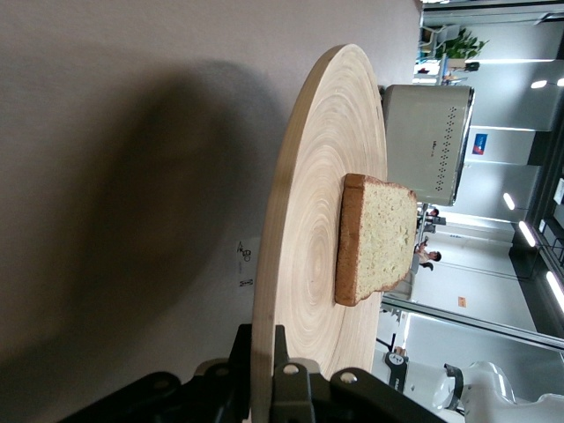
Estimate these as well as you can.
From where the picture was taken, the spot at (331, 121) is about 222mm away.
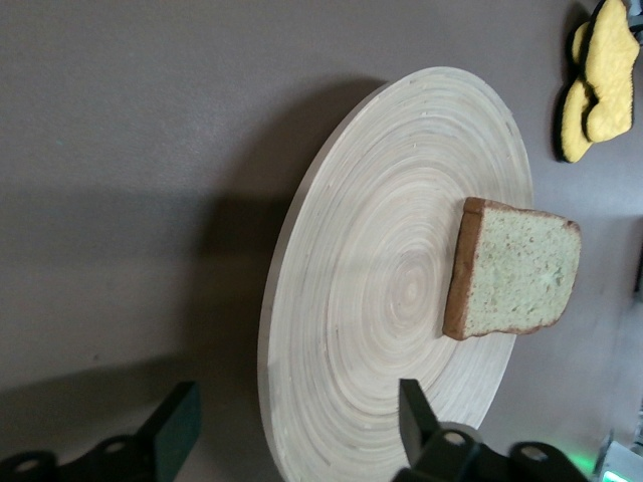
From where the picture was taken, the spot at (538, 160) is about 454mm away.
